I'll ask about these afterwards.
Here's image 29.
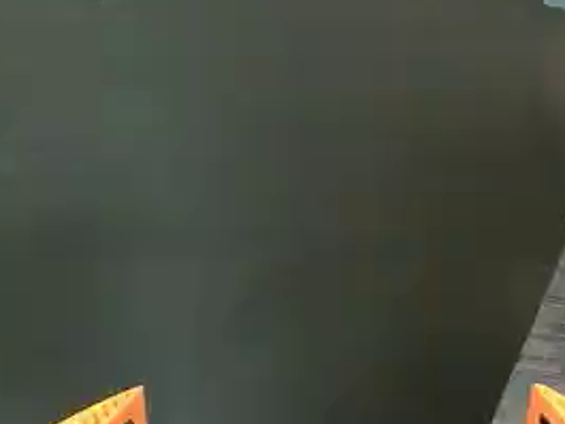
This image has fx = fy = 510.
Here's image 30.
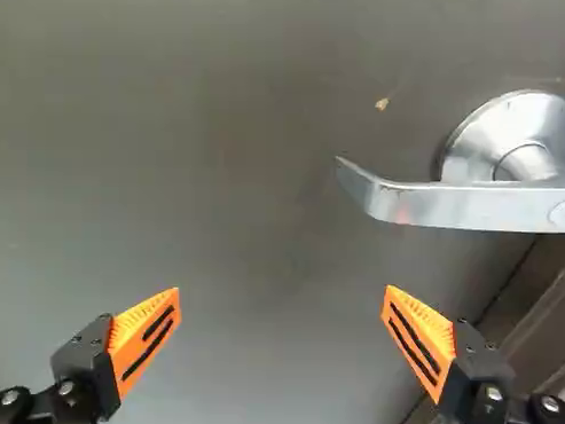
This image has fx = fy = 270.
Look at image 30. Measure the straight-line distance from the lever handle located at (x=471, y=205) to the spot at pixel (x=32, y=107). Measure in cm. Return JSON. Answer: {"result_cm": 29.8}
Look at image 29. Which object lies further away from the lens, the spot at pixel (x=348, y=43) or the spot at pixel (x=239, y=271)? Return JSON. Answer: {"result": "spot at pixel (x=239, y=271)"}
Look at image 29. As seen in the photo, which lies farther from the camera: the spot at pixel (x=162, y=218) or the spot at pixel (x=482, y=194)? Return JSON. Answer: {"result": "spot at pixel (x=482, y=194)"}
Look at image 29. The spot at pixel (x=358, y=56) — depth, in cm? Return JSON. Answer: {"result_cm": 38.0}
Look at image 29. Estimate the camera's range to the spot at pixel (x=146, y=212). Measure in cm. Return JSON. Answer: {"result_cm": 36.8}
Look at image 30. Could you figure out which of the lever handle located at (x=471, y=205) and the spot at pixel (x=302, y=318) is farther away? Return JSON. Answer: {"result": "spot at pixel (x=302, y=318)"}
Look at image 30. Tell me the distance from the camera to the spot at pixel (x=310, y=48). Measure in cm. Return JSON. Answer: {"result_cm": 17.4}
